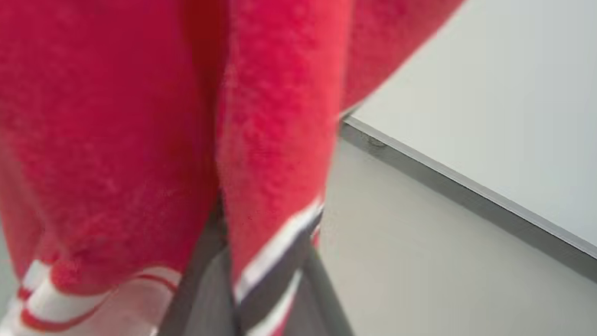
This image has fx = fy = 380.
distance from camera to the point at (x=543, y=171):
58.8 centimeters
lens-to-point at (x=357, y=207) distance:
70.7 centimeters
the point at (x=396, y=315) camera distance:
58.1 centimeters
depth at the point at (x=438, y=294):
61.6 centimeters
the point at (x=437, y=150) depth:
66.4 centimeters
